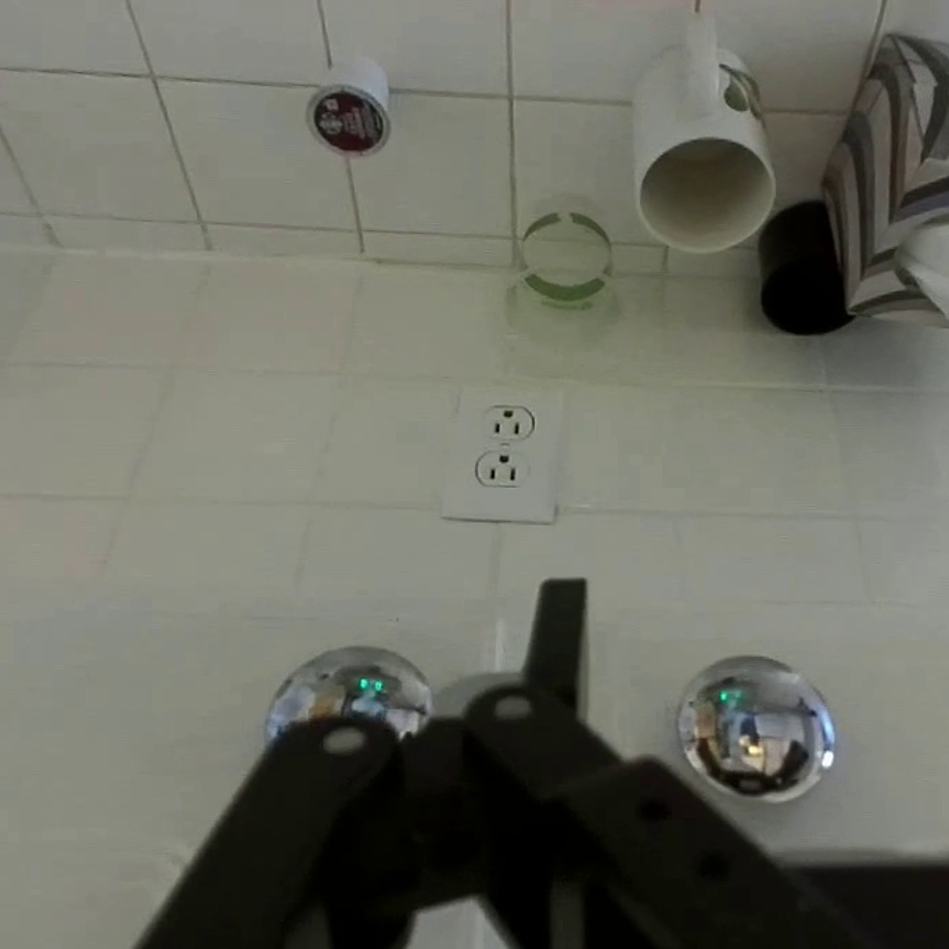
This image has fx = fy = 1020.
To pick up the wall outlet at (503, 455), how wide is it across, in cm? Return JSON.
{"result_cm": 7.2}
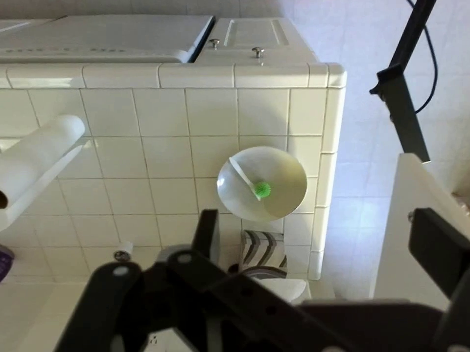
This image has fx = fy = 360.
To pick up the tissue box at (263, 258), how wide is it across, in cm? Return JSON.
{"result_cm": 11.0}
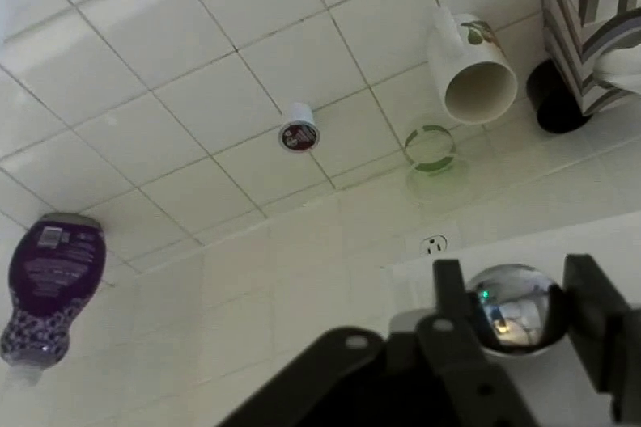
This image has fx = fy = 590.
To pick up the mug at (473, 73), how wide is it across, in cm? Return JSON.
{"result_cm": 7.5}
